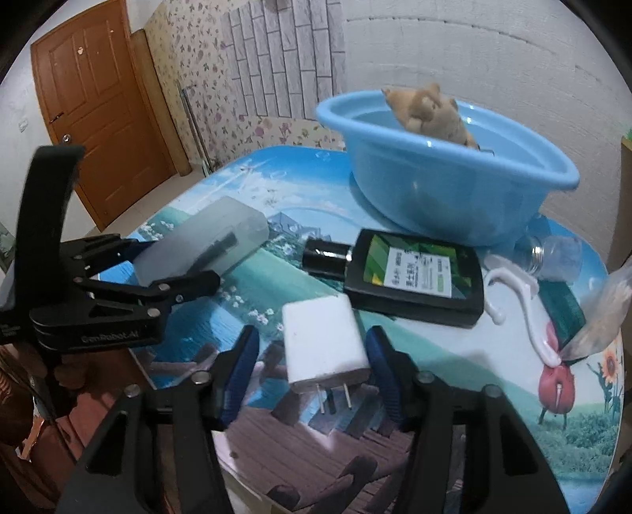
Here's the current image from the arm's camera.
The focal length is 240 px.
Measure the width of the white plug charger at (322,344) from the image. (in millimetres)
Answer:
around 37 mm
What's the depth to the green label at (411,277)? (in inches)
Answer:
around 5.3 in
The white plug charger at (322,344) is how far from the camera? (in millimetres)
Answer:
around 110 mm
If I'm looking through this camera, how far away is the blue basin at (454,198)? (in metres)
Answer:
around 0.129 m
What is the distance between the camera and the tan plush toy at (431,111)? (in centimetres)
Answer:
around 13.0 cm
